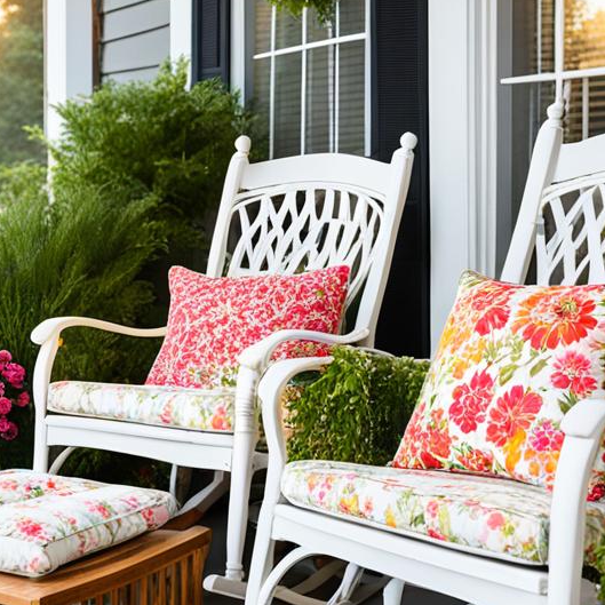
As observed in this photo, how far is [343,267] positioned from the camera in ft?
10.8

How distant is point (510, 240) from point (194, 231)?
4.66 feet

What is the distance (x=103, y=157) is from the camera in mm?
4184

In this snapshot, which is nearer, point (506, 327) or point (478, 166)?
point (506, 327)

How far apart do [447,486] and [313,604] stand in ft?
2.79

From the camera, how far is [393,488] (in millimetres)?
2106

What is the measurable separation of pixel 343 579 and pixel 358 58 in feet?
5.84

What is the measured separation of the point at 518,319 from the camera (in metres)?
2.29

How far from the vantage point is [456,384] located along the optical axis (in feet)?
7.63

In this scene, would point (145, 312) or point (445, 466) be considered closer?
point (445, 466)

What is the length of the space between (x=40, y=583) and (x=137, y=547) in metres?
0.27

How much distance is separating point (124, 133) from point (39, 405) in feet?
3.98

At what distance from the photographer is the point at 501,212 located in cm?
337

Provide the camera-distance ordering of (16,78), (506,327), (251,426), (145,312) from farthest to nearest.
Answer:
(16,78)
(145,312)
(251,426)
(506,327)

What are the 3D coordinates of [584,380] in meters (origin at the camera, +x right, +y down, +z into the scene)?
(0.52, 0.14, 2.13)

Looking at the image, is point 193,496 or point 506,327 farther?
point 193,496

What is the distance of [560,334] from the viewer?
2199 millimetres

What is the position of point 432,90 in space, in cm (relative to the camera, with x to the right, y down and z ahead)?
(39, -63, 347)

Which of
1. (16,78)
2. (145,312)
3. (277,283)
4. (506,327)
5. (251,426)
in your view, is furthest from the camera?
(16,78)

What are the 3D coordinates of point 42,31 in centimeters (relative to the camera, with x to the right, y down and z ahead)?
(-285, -299, 1306)

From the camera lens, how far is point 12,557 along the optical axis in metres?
2.26

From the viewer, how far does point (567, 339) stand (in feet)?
7.16

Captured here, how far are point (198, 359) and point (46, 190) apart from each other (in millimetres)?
1671
